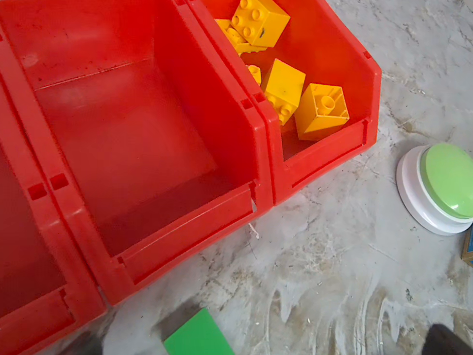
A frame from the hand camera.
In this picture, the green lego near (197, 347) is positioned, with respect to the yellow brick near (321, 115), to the left.
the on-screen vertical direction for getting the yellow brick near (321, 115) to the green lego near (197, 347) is down
